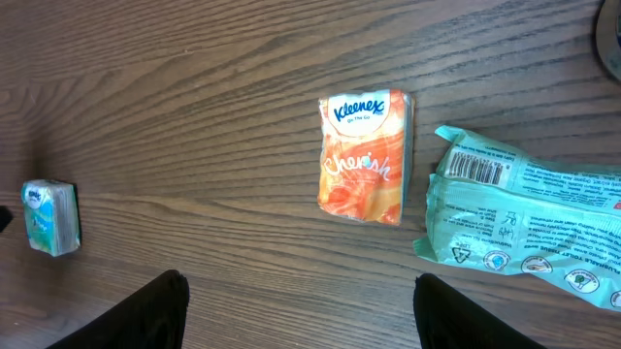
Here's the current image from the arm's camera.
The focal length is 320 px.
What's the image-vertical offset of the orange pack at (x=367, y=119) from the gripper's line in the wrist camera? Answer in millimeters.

Up: 26 mm.

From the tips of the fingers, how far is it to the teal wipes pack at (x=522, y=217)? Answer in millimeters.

124 mm.

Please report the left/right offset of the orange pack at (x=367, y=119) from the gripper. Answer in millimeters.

Right: 32 mm.

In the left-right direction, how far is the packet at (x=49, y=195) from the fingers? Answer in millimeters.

Left: 266 mm.

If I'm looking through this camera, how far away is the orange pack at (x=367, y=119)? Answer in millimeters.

174 mm.

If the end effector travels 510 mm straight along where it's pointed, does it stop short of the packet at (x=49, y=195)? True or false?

False.

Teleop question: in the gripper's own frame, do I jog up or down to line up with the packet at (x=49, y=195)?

Down.

